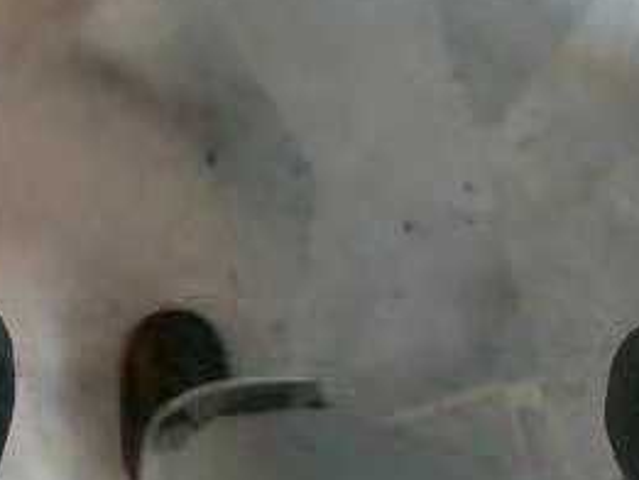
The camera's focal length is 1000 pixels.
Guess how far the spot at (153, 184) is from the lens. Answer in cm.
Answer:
Estimated at 63.8 centimetres.
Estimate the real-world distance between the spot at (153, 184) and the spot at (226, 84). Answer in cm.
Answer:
8.2 centimetres
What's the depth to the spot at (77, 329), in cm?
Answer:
Looks like 62.4 centimetres.
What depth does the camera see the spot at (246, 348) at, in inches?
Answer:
It's 25.2 inches away.
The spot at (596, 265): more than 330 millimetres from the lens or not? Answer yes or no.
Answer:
yes
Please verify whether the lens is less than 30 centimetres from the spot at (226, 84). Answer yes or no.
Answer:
no
